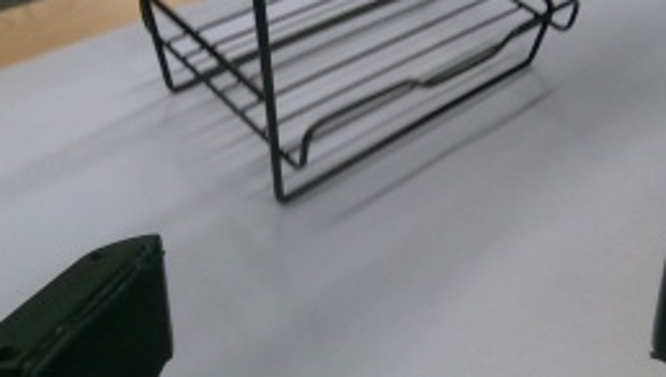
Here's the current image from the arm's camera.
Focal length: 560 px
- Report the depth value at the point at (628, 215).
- Roughly 0.277 meters
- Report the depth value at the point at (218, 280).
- Roughly 0.244 meters
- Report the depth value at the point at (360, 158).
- Roughly 0.297 meters
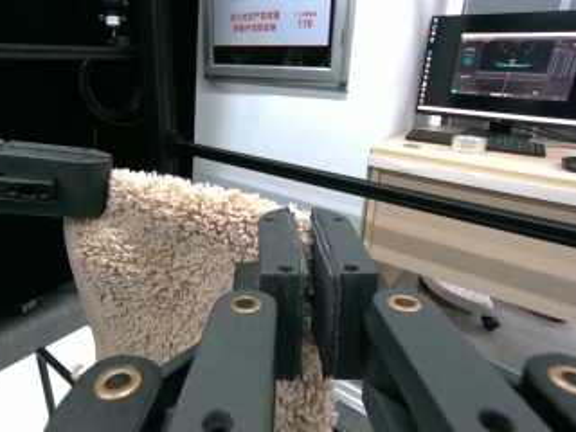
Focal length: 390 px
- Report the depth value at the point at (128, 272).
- Roughly 0.155 meters
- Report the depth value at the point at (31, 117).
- Roughly 1.197 meters
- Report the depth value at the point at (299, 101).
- Roughly 1.403 meters
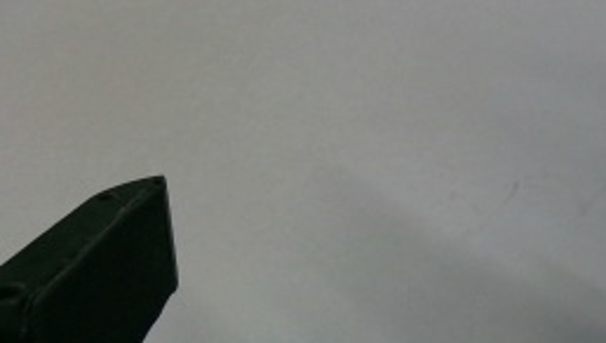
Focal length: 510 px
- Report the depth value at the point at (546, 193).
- Roughly 0.134 meters
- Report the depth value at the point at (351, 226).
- Roughly 0.150 meters
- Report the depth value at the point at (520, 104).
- Roughly 0.153 meters
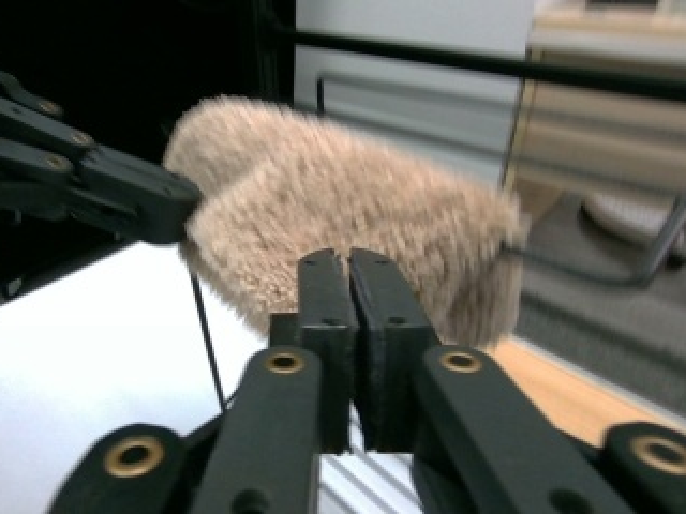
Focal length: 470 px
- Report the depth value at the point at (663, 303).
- Roughly 1.428 meters
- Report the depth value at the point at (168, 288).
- Roughly 0.522 meters
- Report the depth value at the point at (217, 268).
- Roughly 0.156 meters
